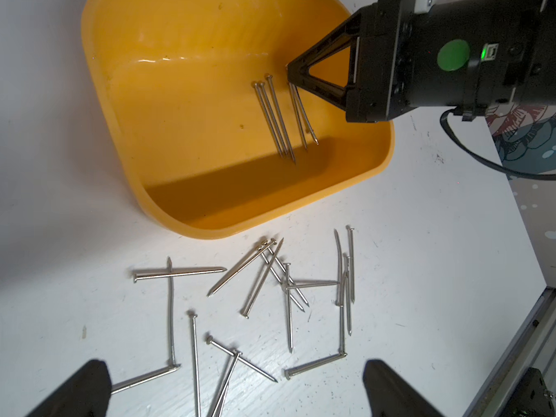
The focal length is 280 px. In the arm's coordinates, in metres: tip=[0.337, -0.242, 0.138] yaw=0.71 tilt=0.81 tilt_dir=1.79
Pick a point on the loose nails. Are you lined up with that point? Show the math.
Loose nails: at (289, 310)
Spot straight below the gripper: (163, 324)
Error right in the image ≈ 0.112 m
Error up in the image ≈ 0.006 m
Image right, in the arm's axes = (cos(yaw), sin(yaw)) = (cos(0.71), sin(0.71)) = (0.758, 0.652)
Image up, in the arm's axes = (-sin(yaw), cos(yaw)) = (-0.652, 0.758)
Move = error right · image right + error up · image up = 0.112 · (0.758, 0.652) + 0.006 · (-0.652, 0.758) = (0.081, 0.078) m
Goal = tip + move = (0.337, -0.242) + (0.081, 0.078) = (0.418, -0.164) m
Length of the move = √(0.081² + 0.078²) = 0.112 m
Lined up (within 0.02 m)? 0.112 ≥ 0.02, so no
